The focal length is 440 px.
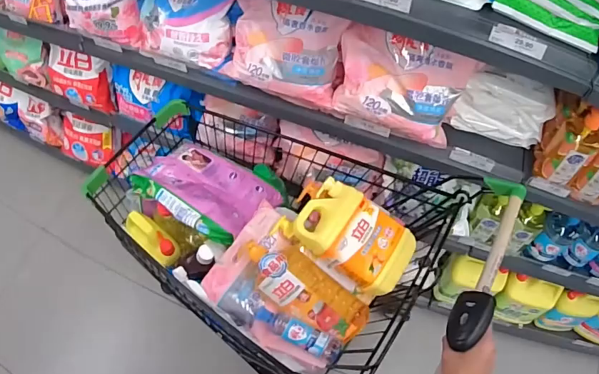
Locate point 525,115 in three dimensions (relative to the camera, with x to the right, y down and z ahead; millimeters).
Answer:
(507, -148, 882)

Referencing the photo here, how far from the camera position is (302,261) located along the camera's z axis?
81.6cm

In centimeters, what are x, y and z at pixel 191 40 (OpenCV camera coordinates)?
(-24.9, -33.4, 95.0)

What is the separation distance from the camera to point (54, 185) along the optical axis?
76.66 inches

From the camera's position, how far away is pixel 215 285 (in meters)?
0.832

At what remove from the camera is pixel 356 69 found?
2.879 ft

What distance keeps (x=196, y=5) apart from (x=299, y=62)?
27.2 centimetres

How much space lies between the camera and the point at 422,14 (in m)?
0.693

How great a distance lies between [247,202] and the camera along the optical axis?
99.7cm

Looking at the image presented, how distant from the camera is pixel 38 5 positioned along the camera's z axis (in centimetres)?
103.6

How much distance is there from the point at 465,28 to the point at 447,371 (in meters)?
0.546

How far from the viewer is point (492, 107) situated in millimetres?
887

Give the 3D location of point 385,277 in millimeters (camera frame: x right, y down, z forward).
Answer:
(159, 172, 805)

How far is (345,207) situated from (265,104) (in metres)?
0.379

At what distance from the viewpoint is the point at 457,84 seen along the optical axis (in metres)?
0.841
